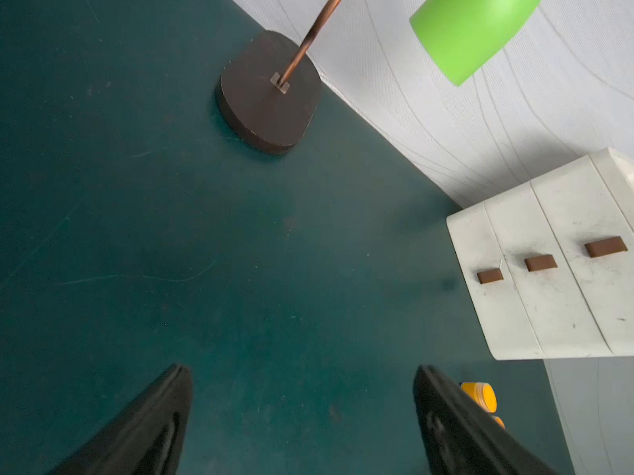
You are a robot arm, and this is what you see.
Depth-wise, the surface at column 509, row 427 or the surface at column 96, row 22: which comes first?

Closer: the surface at column 96, row 22

Let me check the distance from the surface at column 96, row 22 to the surface at column 546, row 402.

roughly 90.7 centimeters

Which of the two, the surface at column 546, row 402 or the surface at column 617, row 184, is further from the camera?

The surface at column 546, row 402 sits farther back.

I'd like to know the distance between the surface at column 296, row 424 and the surface at column 556, row 240.

About 46.1 centimeters.

How far off is the surface at column 556, row 240 from whoever took this picture?

It's roughly 43.3 centimeters from the lens.

